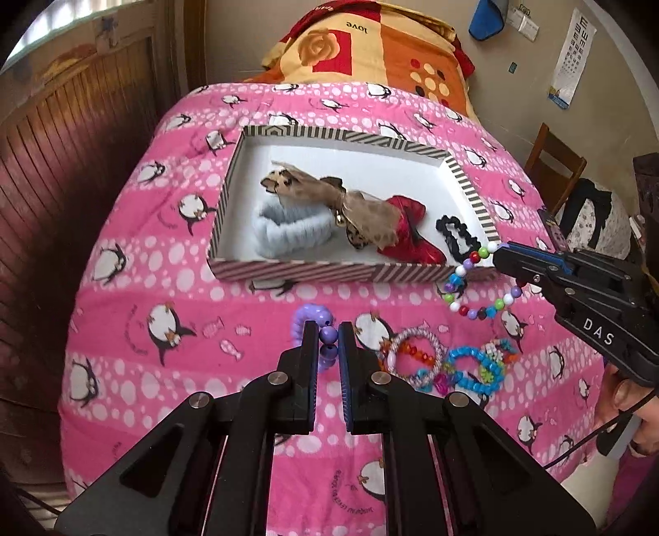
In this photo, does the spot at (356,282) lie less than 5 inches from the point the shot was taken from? No.
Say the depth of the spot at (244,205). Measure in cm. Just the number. 27.3
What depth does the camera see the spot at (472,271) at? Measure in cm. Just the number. 24.7
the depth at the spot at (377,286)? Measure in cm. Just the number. 25.1
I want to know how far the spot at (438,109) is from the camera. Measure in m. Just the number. 0.453
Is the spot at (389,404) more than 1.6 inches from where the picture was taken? Yes.
